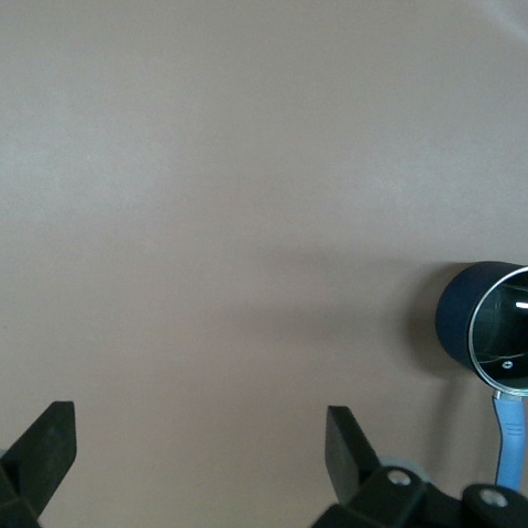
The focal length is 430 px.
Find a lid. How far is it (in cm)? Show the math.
Position in the image: (518, 312)
Opposite edges: (522, 268), (522, 395)
Size in the image = 395 - 268 = 127 px
Real size ≈ 16.4 cm
Distance from the camera = focal length * real size / size in the image = 430 * 16.4 / 127 = 55.5 cm
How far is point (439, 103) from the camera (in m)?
0.573
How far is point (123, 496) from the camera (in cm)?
62.6
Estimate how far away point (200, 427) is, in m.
0.618
